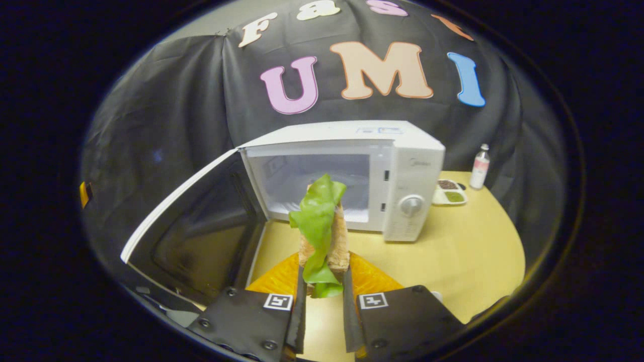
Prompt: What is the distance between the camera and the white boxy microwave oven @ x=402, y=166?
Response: Around 234 millimeters

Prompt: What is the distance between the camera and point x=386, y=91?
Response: Around 497 millimeters

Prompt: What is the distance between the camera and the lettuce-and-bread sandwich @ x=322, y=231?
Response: Around 107 millimeters

